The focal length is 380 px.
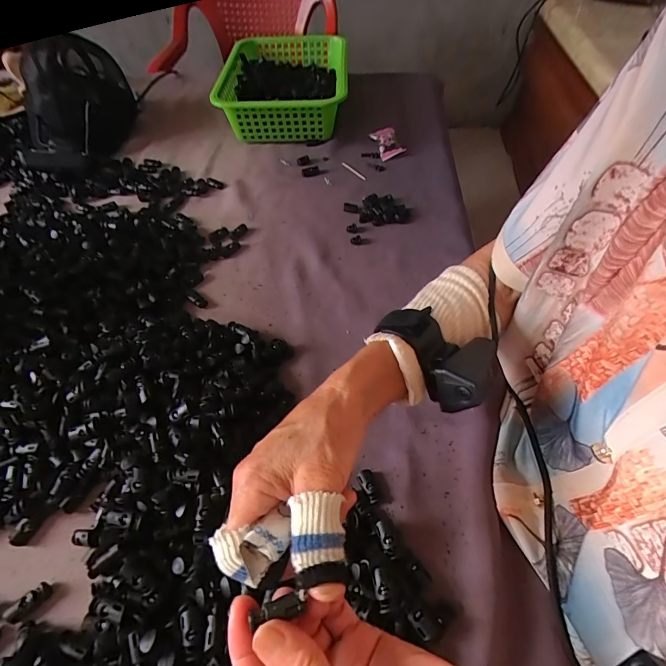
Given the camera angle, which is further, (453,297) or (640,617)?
(453,297)

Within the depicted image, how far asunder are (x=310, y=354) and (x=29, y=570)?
0.29m

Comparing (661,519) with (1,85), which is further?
(1,85)

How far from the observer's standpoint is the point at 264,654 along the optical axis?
0.17m

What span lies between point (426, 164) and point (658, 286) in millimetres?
493

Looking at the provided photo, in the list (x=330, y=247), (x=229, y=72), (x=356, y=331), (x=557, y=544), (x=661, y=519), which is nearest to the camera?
(x=661, y=519)

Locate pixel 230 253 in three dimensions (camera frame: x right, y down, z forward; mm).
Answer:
(-137, -106, 501)

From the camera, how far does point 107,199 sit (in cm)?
57.2

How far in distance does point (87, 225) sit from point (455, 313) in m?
0.46

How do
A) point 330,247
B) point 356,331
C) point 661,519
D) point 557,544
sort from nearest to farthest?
point 661,519, point 557,544, point 356,331, point 330,247

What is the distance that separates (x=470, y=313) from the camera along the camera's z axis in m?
0.31

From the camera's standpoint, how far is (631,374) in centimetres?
22.1

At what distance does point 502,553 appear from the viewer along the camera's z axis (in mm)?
287

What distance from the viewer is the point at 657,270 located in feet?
0.62

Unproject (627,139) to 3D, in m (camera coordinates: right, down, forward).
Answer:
(0.154, -0.102, 0.198)

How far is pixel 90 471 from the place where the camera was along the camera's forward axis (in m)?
0.33

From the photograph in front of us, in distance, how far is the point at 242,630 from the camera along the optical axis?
0.584 feet

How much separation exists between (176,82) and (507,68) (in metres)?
1.31

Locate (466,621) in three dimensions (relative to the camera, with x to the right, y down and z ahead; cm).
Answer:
(9.4, 20.2, 26.6)

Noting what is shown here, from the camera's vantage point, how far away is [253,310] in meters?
0.44

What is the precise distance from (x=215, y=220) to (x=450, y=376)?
423 mm

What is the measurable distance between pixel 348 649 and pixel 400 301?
32.7cm

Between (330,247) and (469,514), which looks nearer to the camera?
(469,514)
